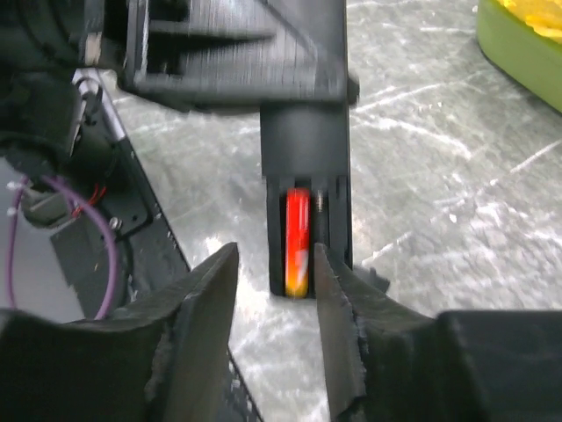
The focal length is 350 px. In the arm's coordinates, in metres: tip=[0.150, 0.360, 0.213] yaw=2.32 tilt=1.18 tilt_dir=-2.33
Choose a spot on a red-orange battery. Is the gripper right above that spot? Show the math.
Red-orange battery: pixel (297, 235)
Going straight down, the gripper lands at: (277, 254)
Gap right in the picture ≈ 0.010 m
Gap up in the picture ≈ 0.007 m
Picture right, in the arm's axes = (cos(yaw), sin(yaw)) = (cos(2.32), sin(2.32)) = (-0.681, 0.732)
Picture up, in the arm's axes = (-sin(yaw), cos(yaw)) = (-0.732, -0.681)
Move = gap right × picture right + gap up × picture up = 0.010 × (-0.681, 0.732) + 0.007 × (-0.732, -0.681) = (-0.012, 0.003) m
Target = tip + move = (0.150, 0.360) + (-0.012, 0.003) = (0.138, 0.363) m
Distance to move = √((-0.012)² + 0.003²) = 0.012 m
Lined up (within 0.02 m)? 0.012 < 0.02, so yes
